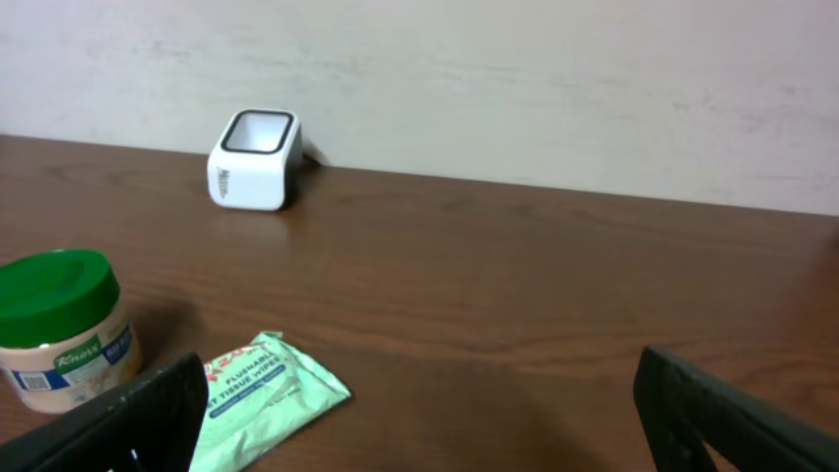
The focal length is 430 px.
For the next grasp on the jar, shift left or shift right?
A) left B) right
A)
